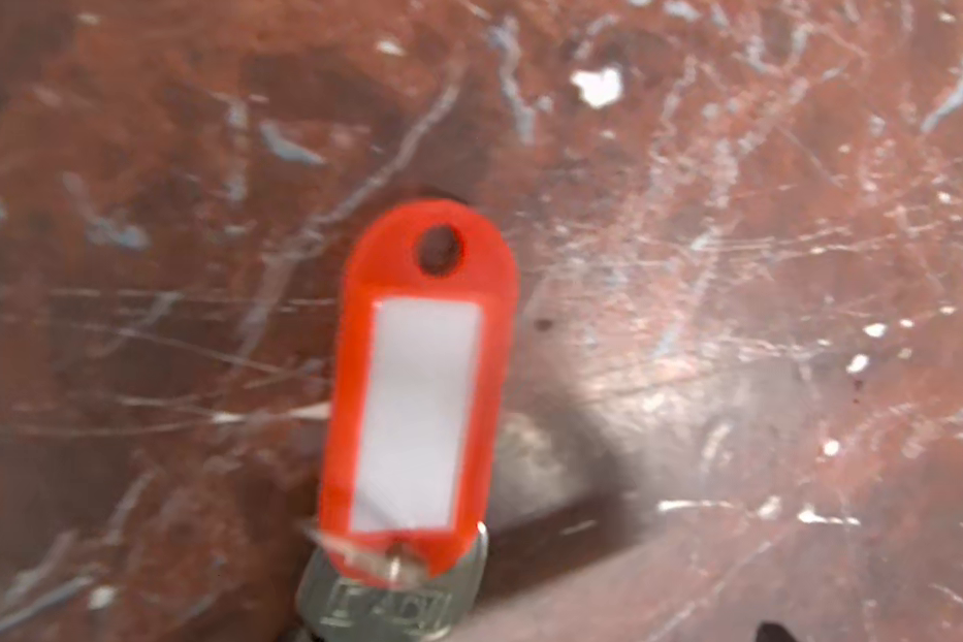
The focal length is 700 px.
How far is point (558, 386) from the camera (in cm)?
10.0
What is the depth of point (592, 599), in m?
0.111
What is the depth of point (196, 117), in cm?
7.7
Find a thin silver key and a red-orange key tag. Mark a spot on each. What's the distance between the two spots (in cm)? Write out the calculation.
Thin silver key: at (372, 622), depth ≈ 9.5 cm
Red-orange key tag: at (434, 275), depth ≈ 8.7 cm
Offset across the image ≈ 4.5 cm
Depth offset = 9.5 - 8.7 = 0.8 cm
Distance = sqrt(offset across the image^2 + depth offset^2) = sqrt(4.5^2 + 0.8^2) = 4.6 cm
